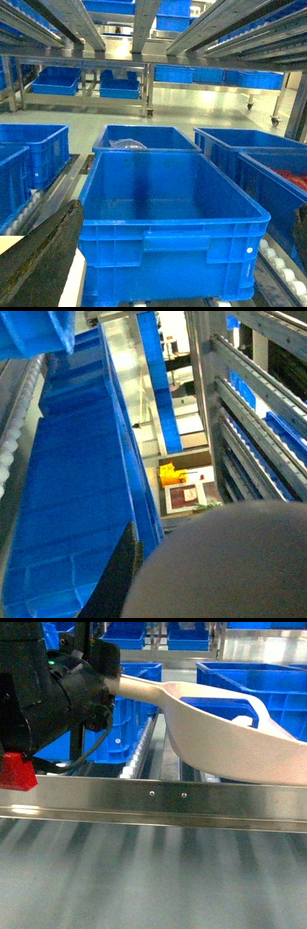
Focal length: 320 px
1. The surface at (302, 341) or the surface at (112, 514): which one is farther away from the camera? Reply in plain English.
I think the surface at (302, 341).
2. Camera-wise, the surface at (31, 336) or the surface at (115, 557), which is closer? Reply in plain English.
The closer one is the surface at (115, 557).
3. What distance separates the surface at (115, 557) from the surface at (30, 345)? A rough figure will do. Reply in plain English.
approx 182mm
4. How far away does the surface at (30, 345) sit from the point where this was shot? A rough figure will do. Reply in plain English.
Approximately 215mm.
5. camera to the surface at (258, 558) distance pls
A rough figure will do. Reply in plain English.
About 71mm from the camera.
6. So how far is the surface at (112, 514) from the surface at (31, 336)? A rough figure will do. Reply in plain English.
They're about 262mm apart.
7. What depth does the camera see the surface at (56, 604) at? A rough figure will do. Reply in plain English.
It's about 338mm away.
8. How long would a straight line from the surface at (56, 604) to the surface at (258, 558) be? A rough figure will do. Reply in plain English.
325mm or so.
